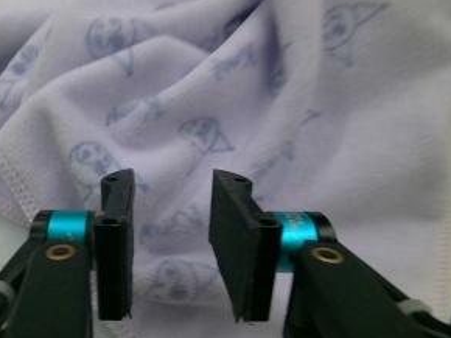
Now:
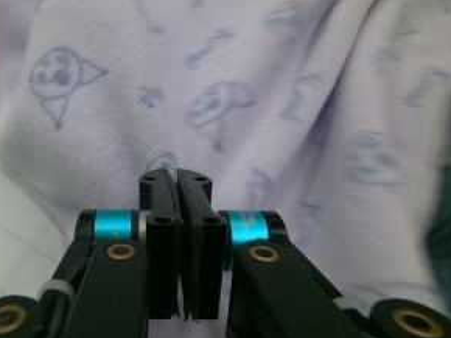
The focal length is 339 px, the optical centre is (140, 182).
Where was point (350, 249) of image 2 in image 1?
out of view
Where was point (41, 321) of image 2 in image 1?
on the gripper
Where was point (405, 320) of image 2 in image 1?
on the gripper
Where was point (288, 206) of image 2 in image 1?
hidden
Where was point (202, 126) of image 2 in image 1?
hidden
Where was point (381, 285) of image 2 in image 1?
out of view
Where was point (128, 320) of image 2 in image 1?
on the gripper
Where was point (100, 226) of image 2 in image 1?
on the gripper
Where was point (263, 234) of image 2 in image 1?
on the gripper
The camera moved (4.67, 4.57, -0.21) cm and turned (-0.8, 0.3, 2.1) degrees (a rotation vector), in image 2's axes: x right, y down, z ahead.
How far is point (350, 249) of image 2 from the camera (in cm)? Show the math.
In image 1: out of view, so can't triangulate
Depth by eye ≈ 11.2 cm
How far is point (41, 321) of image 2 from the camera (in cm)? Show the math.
In image 1: it moves with the camera, so can't triangulate
Depth by eye ≈ 5.7 cm
